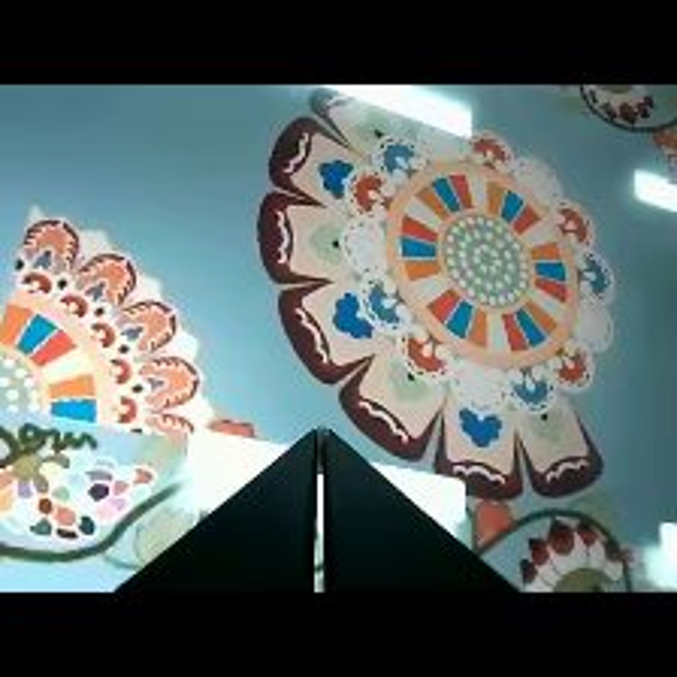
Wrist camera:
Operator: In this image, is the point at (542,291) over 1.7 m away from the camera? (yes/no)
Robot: no
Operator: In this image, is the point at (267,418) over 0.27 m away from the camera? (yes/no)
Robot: yes
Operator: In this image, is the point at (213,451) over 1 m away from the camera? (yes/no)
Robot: no
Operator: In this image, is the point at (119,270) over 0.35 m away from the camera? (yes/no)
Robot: yes
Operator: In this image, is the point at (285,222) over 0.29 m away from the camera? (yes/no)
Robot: yes
